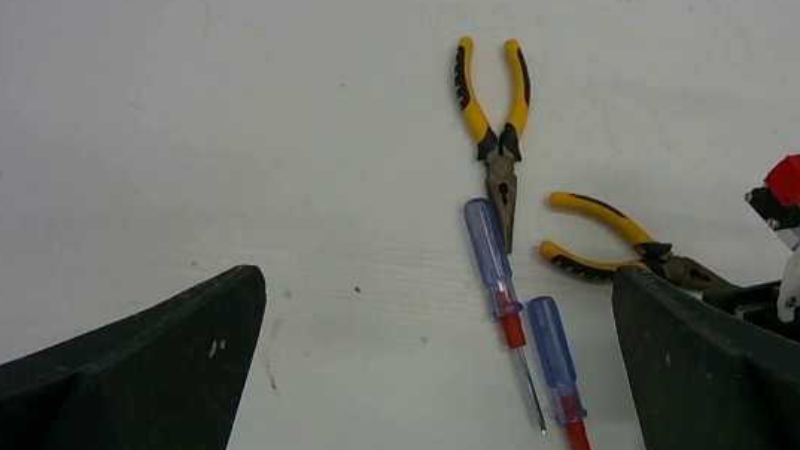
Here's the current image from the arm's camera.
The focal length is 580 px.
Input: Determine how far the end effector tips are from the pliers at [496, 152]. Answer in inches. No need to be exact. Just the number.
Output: 11
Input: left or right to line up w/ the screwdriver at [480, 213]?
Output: right
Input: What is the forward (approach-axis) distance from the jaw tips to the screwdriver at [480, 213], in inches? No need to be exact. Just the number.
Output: 7
